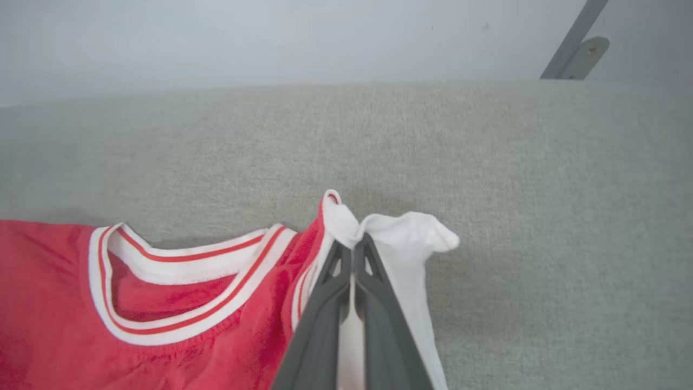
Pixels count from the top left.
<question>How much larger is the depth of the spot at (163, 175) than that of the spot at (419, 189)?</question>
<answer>The range offset of the spot at (163, 175) beyond the spot at (419, 189) is 4.4 cm.</answer>
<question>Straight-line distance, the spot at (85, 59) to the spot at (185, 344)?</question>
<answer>The straight-line distance between the spot at (85, 59) and the spot at (185, 344) is 46.3 cm.</answer>
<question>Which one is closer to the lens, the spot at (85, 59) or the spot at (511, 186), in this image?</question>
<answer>Of the spot at (85, 59) and the spot at (511, 186), the one in front from the camera's view is the spot at (511, 186).</answer>
